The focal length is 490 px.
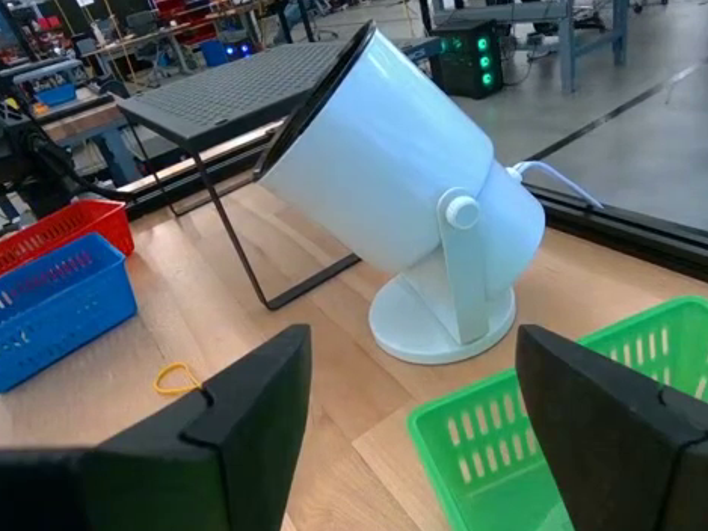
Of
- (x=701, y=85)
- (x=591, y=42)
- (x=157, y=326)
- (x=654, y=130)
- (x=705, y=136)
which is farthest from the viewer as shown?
(x=591, y=42)

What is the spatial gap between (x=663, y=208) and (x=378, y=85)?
1834mm

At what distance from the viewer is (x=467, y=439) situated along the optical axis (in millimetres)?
221

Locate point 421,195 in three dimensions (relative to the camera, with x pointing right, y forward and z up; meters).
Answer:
(0.034, 0.243, 0.035)

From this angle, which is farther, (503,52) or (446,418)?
(503,52)

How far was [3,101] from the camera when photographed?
0.606 metres

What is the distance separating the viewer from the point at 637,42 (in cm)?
337.2

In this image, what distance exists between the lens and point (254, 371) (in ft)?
0.265

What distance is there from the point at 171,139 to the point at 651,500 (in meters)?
0.375

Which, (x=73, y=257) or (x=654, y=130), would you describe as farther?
(x=654, y=130)

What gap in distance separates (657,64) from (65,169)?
3.397 metres

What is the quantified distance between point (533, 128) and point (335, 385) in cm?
258.9

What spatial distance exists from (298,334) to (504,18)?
3518 millimetres

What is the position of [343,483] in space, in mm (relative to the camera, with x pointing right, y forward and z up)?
(-5, 259, -115)

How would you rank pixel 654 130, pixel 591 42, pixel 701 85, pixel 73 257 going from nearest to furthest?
pixel 73 257, pixel 654 130, pixel 701 85, pixel 591 42

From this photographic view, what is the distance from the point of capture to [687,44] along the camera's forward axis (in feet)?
10.190

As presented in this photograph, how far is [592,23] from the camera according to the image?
10.893 feet

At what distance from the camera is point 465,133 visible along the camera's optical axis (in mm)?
253

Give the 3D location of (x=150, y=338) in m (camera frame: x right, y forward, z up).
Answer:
(-0.175, 0.429, -0.063)

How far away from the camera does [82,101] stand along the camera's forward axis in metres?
1.966

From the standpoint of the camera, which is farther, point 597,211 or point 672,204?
point 672,204

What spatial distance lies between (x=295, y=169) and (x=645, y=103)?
285.3 centimetres

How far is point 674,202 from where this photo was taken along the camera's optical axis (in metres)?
1.713
